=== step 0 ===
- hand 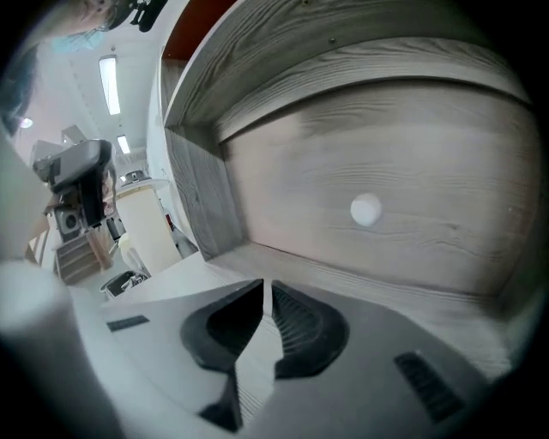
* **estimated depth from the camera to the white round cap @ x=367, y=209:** 15.3 cm
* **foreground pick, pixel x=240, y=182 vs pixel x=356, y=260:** Pixel x=356, y=260
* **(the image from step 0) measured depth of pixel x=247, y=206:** 31.6 cm
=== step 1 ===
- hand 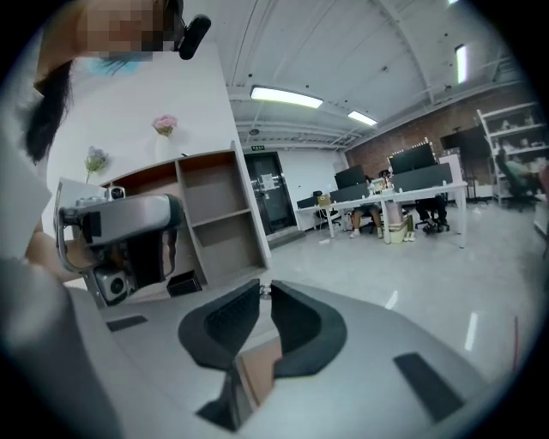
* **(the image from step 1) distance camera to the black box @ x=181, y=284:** 29.5 cm
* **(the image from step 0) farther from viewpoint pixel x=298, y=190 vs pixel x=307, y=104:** Pixel x=298, y=190
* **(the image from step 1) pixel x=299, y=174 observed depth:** 355.1 cm
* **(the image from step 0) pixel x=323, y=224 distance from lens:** 20.8 cm
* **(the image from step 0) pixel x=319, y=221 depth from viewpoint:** 20.9 cm
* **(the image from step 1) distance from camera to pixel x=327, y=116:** 241.6 cm
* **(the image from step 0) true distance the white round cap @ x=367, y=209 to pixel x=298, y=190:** 11.2 cm
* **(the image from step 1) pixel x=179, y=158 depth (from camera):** 41.7 cm
